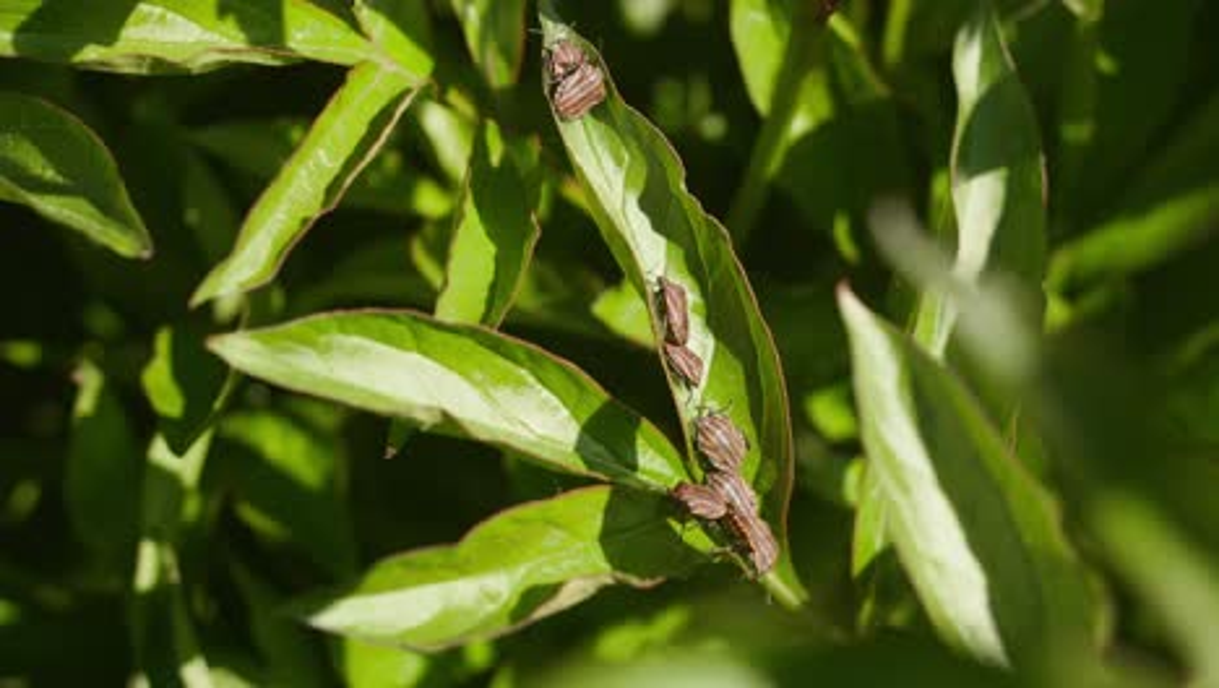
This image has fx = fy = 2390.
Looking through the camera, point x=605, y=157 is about 38 cm away.
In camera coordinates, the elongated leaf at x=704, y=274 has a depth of 38 cm.
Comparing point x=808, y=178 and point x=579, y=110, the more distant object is point x=808, y=178.
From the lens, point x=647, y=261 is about 38 cm away.
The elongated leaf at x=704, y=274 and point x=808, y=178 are 9 cm apart.
